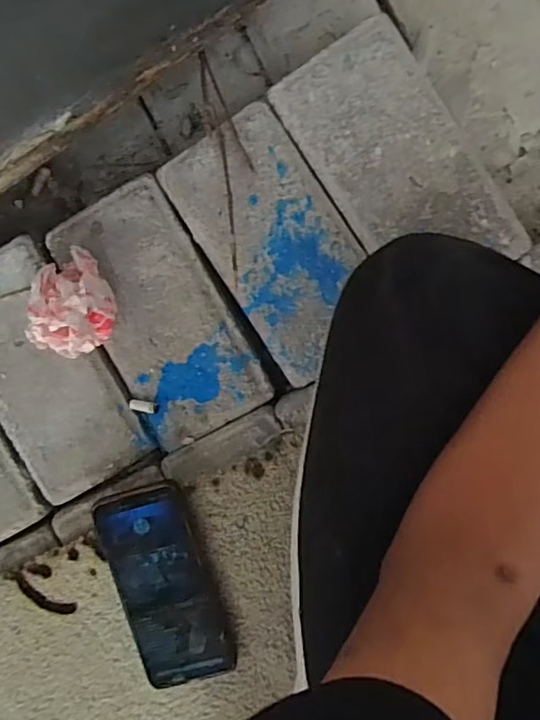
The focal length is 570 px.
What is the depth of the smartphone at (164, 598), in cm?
44.6
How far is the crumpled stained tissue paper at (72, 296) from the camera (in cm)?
42.8
